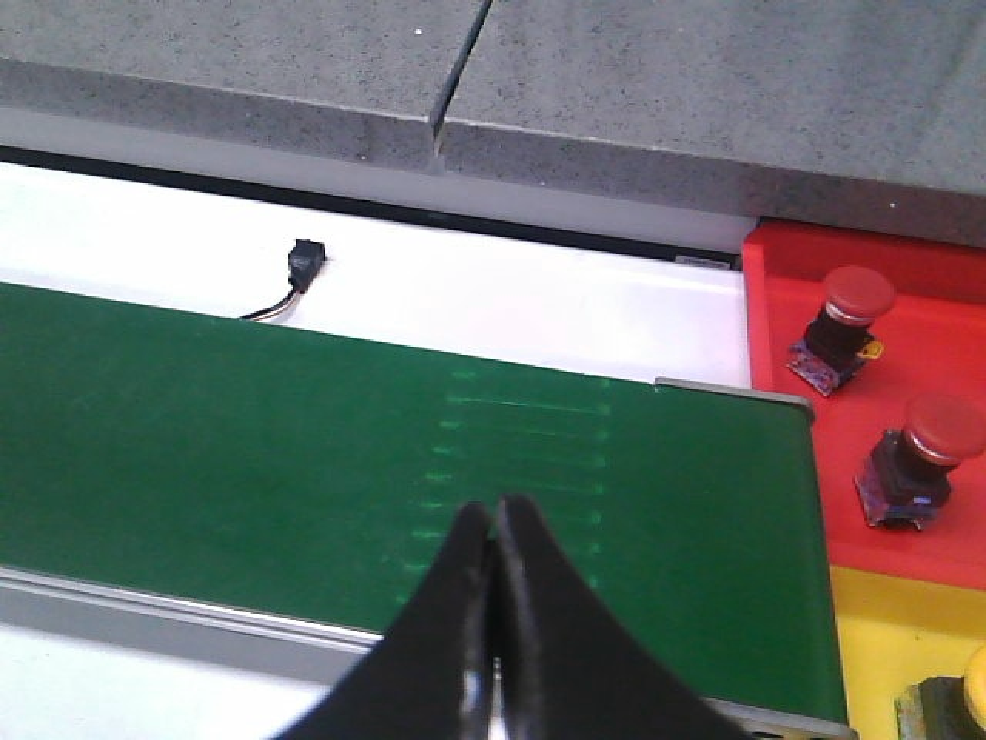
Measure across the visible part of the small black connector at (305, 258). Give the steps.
Actual span: about 3.4 cm
Edge pixels: (292, 285), (314, 243)
Span in pixels = sqrt((314 - 292)^2 + (285 - 243)^2) = 47 px
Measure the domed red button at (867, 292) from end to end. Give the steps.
Actual span: about 3.6 cm
Edge pixels: (826, 292), (894, 292)
Span in pixels = 894 - 826 = 68 px
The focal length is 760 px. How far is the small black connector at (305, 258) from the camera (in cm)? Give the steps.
Distance = focal length * actual span / span in pixels = 760 * 3.4 / 47 = 55.0 cm
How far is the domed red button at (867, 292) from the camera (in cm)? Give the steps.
Distance = focal length * actual span / span in pixels = 760 * 3.6 / 68 = 40.2 cm
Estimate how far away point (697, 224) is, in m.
0.53
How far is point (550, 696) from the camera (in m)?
0.07
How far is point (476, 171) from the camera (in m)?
0.51
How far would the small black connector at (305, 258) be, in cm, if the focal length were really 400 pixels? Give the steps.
Distance = focal length * actual span / span in pixels = 400 * 3.4 / 47 = 28.9 cm
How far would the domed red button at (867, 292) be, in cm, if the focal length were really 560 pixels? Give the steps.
Distance = focal length * actual span / span in pixels = 560 * 3.6 / 68 = 29.6 cm
